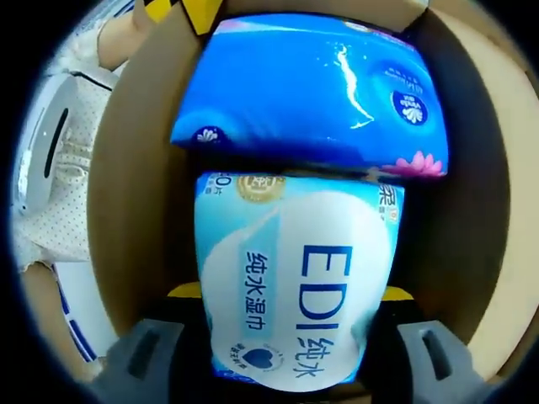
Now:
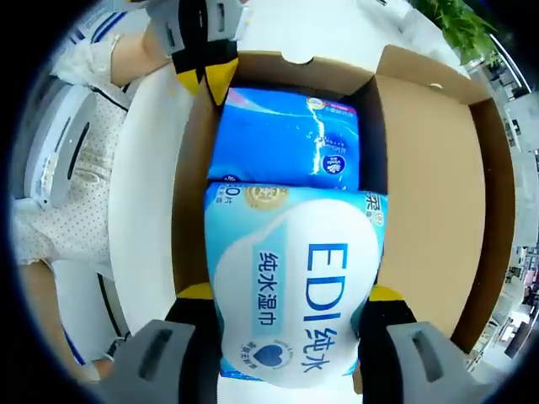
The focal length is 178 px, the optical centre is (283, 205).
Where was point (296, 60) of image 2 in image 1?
out of view
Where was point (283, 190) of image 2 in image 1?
moved
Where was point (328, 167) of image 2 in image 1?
[405, 112]
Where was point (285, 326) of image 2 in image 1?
moved
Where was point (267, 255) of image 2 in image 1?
moved
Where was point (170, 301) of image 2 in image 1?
hidden
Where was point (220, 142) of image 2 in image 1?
[198, 78]
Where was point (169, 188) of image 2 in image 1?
hidden
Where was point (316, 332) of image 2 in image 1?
moved
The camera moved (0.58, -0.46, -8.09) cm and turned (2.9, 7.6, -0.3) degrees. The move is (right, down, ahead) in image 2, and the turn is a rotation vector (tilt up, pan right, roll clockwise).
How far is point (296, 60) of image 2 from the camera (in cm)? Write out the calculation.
In image 1: out of view, so can't triangulate
Depth by eye ~ 12.1 cm
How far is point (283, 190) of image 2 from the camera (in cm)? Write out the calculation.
In image 1: it moved, so can't triangulate
Depth by eye ~ 7.3 cm
